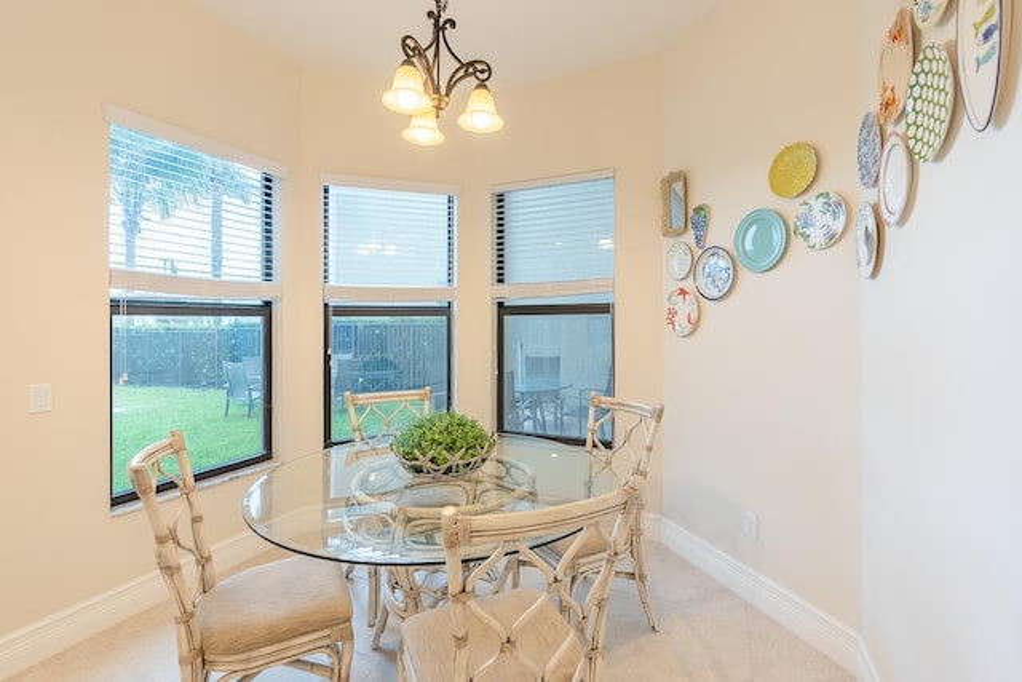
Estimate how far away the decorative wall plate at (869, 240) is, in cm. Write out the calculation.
Endpoints: (867, 201), (867, 278)
Real size ≈ 27.7 cm
Size in the image = 278 - 201 = 77 px
Focal length ≈ 510 px
Depth = focal length · real size / size in the image = 510 · 27.7 / 77 = 183.5 cm
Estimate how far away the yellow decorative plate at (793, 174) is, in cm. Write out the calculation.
Endpoints: (793, 142), (793, 198)
Real size ≈ 24.5 cm
Size in the image = 198 - 142 = 56 px
Depth = focal length · real size / size in the image = 510 · 24.5 / 56 = 223.1 cm
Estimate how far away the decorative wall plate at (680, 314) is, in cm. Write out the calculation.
Endpoints: (682, 285), (682, 337)
Real size ≈ 29.5 cm
Size in the image = 337 - 285 = 52 px
Depth = focal length · real size / size in the image = 510 · 29.5 / 52 = 289.3 cm
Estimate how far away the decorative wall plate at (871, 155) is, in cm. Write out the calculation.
Endpoints: (869, 111), (869, 189)
Real size ≈ 27.6 cm
Size in the image = 189 - 111 = 78 px
Depth = focal length · real size / size in the image = 510 · 27.6 / 78 = 180.5 cm
